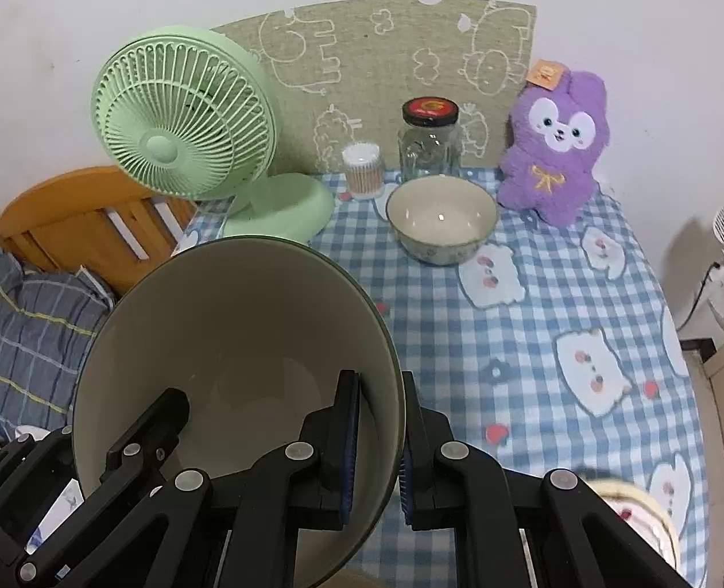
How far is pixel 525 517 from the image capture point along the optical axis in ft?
0.206

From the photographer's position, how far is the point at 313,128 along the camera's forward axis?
0.502 m

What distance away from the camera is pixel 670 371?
28.6cm

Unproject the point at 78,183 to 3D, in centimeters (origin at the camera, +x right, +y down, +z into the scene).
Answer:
(-61.4, -23.7, 55.5)

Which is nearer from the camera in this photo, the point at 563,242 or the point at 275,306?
the point at 275,306

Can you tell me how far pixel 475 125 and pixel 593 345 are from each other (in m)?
0.351

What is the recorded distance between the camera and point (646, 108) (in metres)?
0.365

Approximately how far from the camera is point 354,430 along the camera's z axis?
0.292ft

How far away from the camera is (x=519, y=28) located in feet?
1.091

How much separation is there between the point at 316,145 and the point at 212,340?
45.8 centimetres

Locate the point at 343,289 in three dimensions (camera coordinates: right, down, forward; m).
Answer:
(-0.006, -0.001, 0.110)

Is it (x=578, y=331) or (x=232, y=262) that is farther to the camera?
(x=578, y=331)

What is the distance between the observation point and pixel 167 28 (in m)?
0.205

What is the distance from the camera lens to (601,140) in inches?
13.86

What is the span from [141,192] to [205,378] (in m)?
0.611

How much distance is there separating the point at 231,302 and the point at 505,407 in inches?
10.87

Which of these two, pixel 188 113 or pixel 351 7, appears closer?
pixel 188 113

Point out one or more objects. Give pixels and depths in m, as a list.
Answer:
- jar (429, 140): 0.404 m
- smaller bowl (440, 226): 0.426 m
- checked worktop (548, 312): 0.362 m
